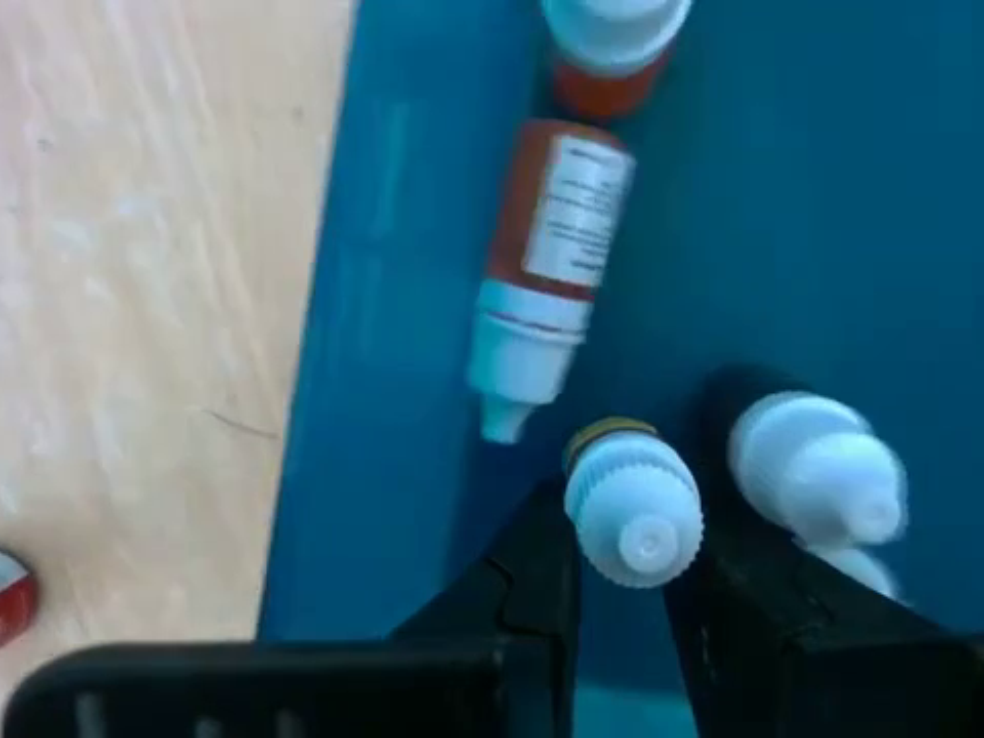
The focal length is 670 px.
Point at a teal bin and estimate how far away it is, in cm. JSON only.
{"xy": [911, 228], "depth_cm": 11.5}
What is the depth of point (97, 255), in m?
0.111
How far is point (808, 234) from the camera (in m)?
0.115
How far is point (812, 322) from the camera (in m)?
0.118
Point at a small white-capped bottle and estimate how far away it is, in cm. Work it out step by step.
Location: (816, 470)
Endpoints: (730, 469), (903, 469)
Size in the image = 903 − 730 = 173 px
Physical size ≈ 2.4 cm
Depth = focal length × physical size / size in the image = 670 × 2.4 / 173 = 9.3 cm
